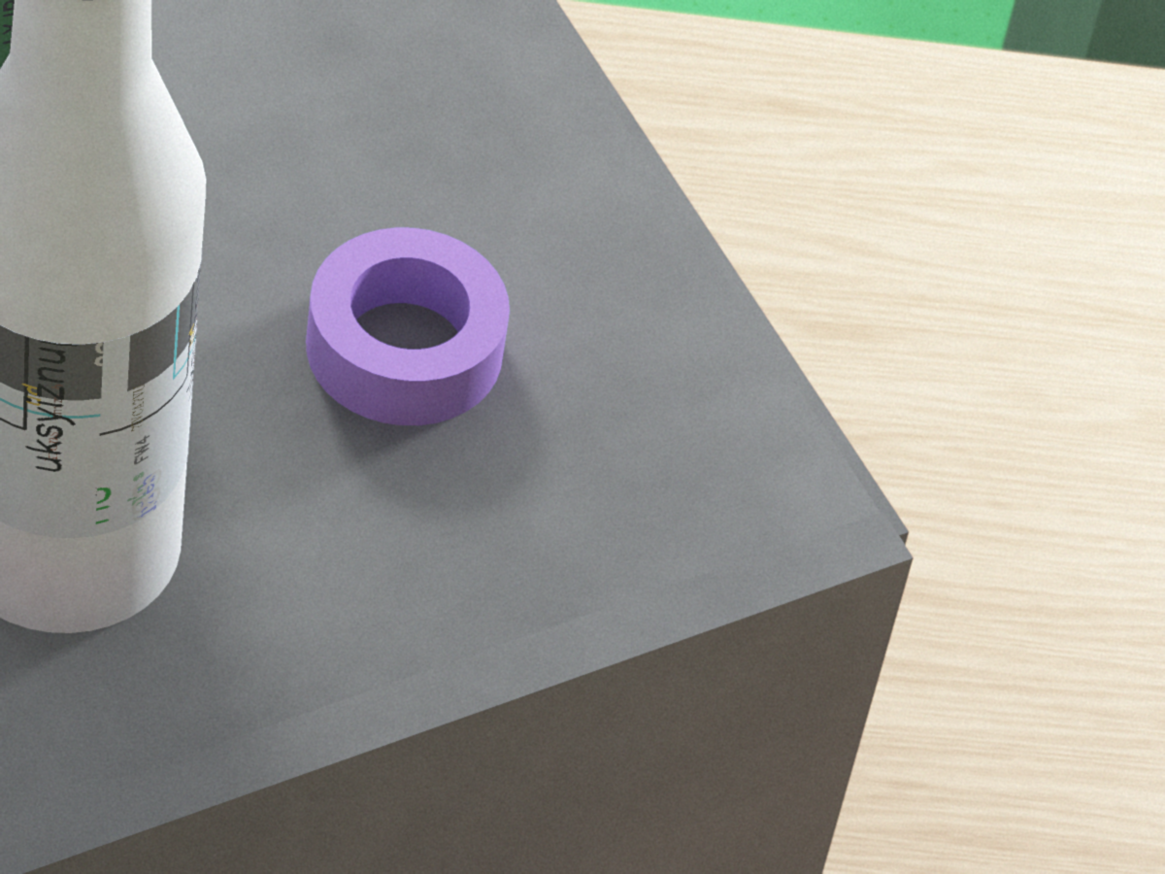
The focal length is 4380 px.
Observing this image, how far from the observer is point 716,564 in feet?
3.752

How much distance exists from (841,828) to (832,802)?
0.181 meters

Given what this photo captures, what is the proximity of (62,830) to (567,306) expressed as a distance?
21.8cm

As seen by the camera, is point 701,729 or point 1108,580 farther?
point 1108,580

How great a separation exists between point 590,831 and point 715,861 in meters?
0.062

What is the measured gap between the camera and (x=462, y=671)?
1113 mm

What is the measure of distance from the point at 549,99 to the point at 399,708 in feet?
0.709

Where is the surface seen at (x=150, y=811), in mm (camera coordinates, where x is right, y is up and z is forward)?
(-106, -92, 1076)

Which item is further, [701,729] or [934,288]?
[934,288]

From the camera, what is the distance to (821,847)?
1.258 m

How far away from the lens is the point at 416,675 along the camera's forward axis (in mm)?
1110

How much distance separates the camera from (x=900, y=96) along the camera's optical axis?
63.95 inches

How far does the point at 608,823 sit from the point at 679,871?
0.050 metres

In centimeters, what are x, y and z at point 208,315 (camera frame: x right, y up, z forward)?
(-10.1, 3.3, 117.6)

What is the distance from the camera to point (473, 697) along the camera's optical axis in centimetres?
110.8

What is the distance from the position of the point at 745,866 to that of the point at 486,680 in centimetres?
16.1

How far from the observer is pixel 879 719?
56.97 inches

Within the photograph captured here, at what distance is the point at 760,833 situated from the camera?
1.233 metres

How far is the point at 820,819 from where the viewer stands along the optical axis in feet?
4.080

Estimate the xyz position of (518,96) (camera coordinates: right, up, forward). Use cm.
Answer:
(-1.8, 9.6, 123.9)
